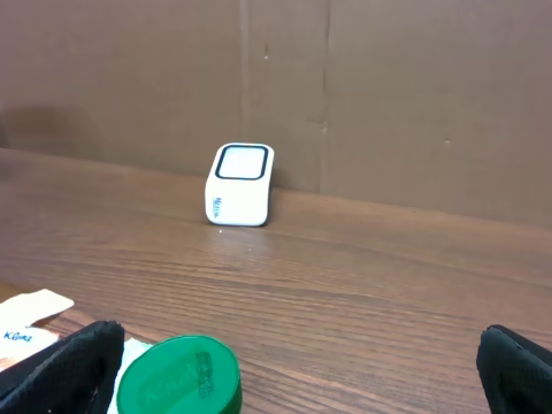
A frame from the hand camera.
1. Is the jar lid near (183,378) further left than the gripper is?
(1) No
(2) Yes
2
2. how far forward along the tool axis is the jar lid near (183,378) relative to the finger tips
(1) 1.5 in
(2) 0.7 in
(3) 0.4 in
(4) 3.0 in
4
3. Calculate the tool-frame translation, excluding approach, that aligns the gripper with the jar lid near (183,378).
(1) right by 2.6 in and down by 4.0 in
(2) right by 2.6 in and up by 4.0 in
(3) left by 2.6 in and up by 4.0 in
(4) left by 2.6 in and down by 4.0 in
4
